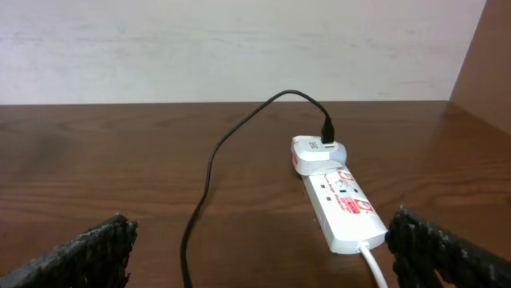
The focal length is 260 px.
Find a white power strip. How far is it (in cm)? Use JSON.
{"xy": [354, 228], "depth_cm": 26.9}
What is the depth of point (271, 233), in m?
0.295
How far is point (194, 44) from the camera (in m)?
0.547
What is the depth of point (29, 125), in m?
0.504
